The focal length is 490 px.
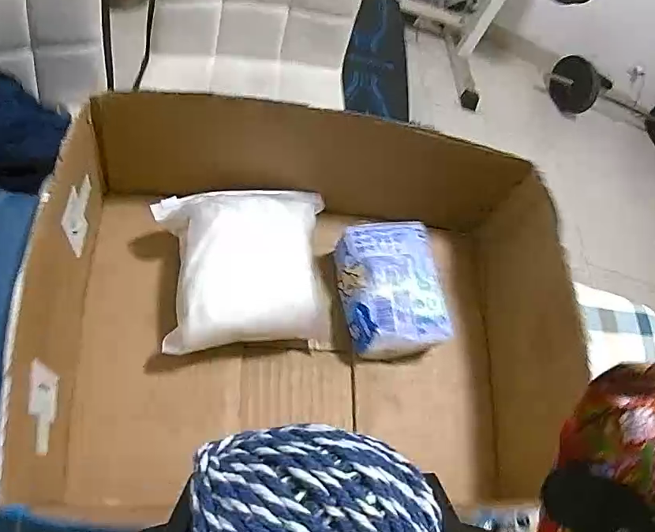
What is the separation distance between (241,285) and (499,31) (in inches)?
99.27

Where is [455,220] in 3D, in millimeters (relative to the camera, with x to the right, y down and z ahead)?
(121, -46, 450)

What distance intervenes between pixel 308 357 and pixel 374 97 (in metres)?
1.281

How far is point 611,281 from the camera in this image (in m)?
1.756

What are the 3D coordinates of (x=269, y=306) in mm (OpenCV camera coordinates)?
(-40, 28, 330)

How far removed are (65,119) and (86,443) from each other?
69.3 cm

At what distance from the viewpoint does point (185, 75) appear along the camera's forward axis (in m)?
0.957

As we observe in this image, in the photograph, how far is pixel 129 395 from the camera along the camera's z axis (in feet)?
1.085

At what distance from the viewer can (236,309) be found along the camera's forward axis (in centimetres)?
32.5

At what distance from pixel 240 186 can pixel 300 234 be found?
0.095 meters

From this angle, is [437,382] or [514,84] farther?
[514,84]

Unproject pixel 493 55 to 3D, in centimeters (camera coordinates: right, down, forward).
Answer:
(84.9, -112.2, 224.5)

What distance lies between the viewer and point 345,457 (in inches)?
3.61

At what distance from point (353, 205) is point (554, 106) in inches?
89.16

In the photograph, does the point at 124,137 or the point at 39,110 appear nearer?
the point at 124,137

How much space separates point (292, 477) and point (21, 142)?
84.8 cm

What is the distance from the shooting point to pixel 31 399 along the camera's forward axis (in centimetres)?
24.8

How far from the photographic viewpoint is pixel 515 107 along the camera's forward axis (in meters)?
2.072

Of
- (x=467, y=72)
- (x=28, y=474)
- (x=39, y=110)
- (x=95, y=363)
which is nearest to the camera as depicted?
(x=28, y=474)

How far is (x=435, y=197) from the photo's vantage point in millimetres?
426

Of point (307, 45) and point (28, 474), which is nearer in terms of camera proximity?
point (28, 474)

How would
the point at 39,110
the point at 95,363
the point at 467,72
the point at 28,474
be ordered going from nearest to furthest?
the point at 28,474 < the point at 95,363 < the point at 39,110 < the point at 467,72

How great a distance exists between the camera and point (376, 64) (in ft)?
5.128
